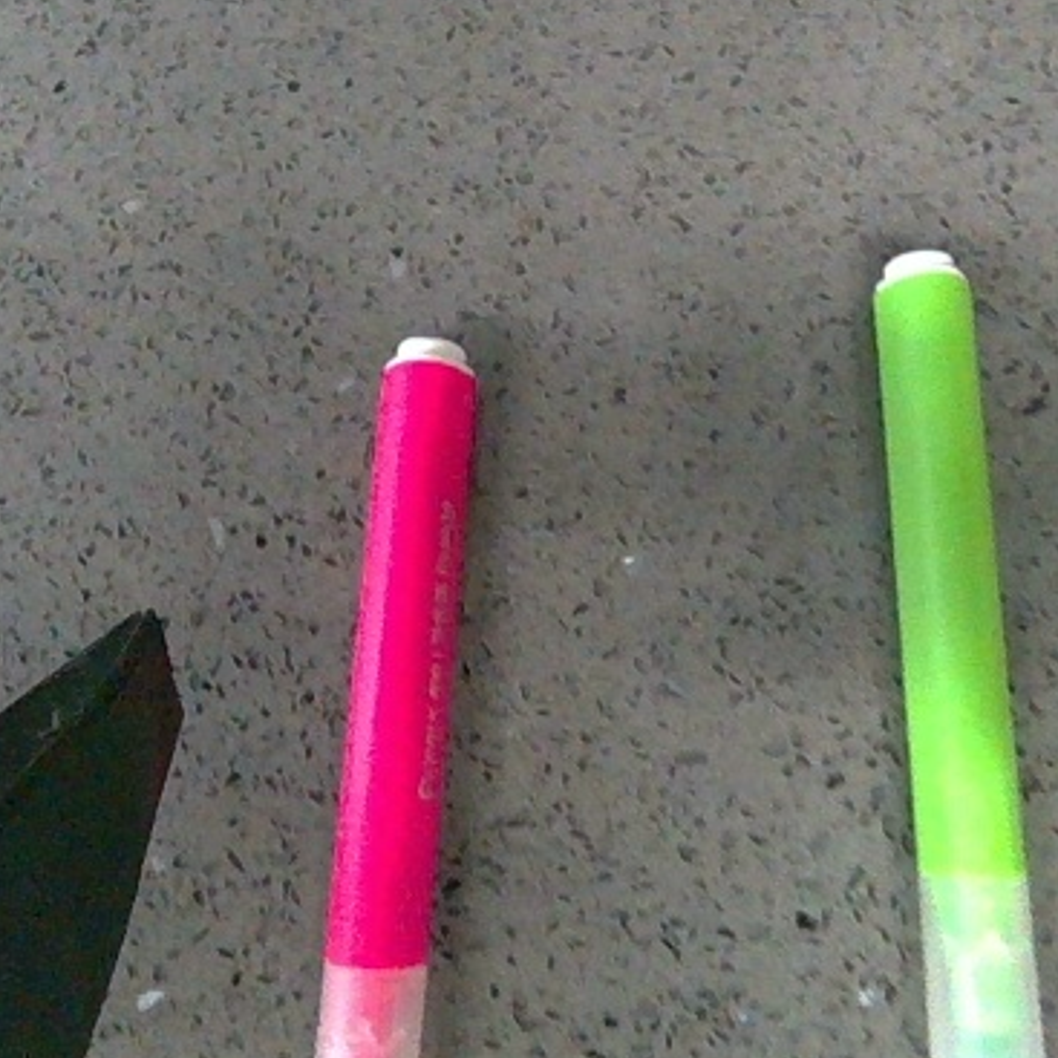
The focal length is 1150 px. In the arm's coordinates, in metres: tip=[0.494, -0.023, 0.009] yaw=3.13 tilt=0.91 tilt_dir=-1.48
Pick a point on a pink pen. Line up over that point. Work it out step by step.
Pink pen: at (381, 886)
Where the gripper would land: (650, 737)
Offset right in the image ≈ -0.038 m
Offset up in the image ≈ -0.021 m
Image right, in the arm's axes = (cos(yaw), sin(yaw)) = (cos(3.13), sin(3.13)) = (-1.000, 0.012)
Image up, in the arm's axes = (-sin(yaw), cos(yaw)) = (-0.012, -1.000)
Move = offset right × image right + offset up × image up = -0.038 × (-1.000, 0.012) + (-0.021) × (-0.012, -1.000) = (0.038, 0.021) m
Goal = tip + move = (0.494, -0.023) + (0.038, 0.021) = (0.532, -0.002) m
Length of the move = √(0.038² + 0.021²) = 0.043 m
Lined up to begin with (within 0.02 m)? 0.043 ≥ 0.02, so no
